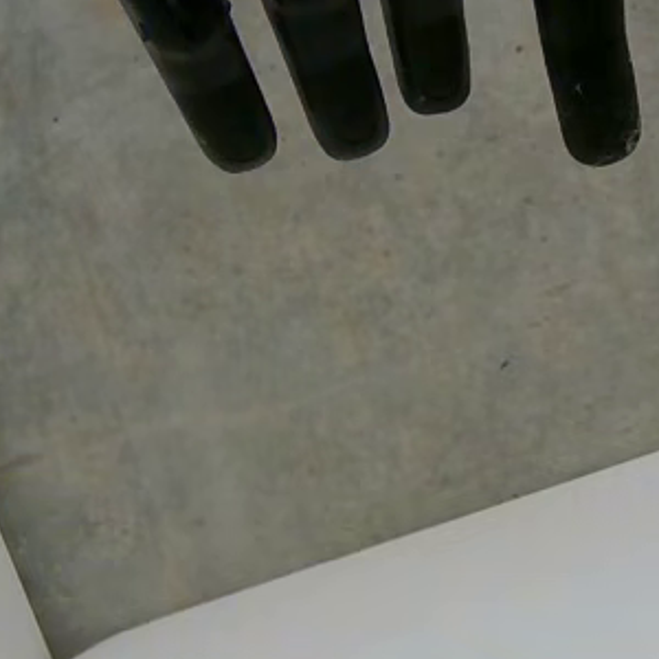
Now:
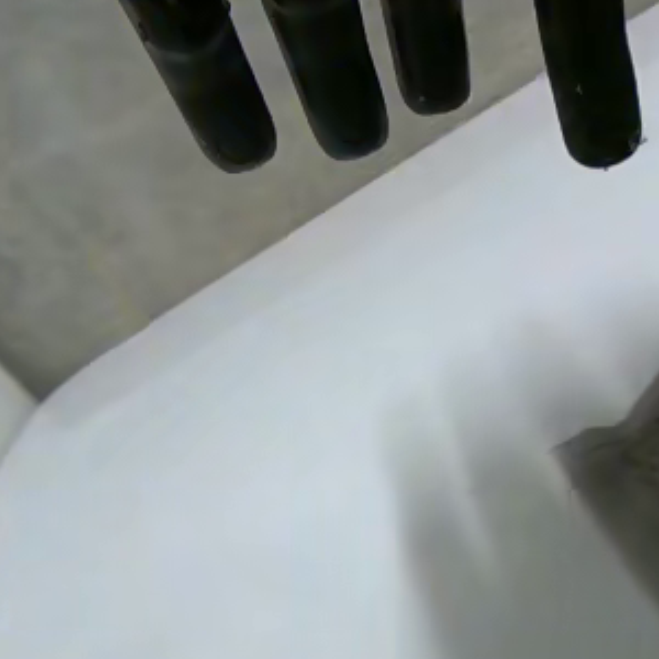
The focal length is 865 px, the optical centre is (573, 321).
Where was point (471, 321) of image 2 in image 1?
out of view
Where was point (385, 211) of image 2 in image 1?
[463, 571]
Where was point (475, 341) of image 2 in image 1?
out of view
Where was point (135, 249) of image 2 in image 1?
[208, 532]
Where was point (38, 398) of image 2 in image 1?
out of view
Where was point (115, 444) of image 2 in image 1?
out of view
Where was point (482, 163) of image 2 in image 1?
[569, 552]
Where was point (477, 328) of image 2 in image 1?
out of view
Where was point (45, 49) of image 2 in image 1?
[200, 340]
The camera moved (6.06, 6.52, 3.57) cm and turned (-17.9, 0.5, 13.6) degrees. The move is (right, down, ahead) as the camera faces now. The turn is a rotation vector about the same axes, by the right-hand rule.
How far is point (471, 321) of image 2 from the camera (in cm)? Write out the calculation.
Match in image 1: out of view, so can't triangulate
Depth ≈ 33.8 cm
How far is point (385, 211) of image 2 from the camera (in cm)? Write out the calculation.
Match in image 1: (463, 571)
Lens distortion: small
Corrected for the turn = (463, 571) rotated by (17.9, -0.5, -13.6) degrees = (488, 315)
Parallax in y = 315 − 211 = 104 px
Pixels from centre = 315 − 321 = -6 px
Depth = (focal length × move down − pixels from centre × move ahead) ÷ parallax = (865 × 6.52 − (-6) × 3.57) ÷ 104 = (5639.8 − (-21.42)) ÷ 104 = 5661.22 ÷ 104 = 54.4 cm
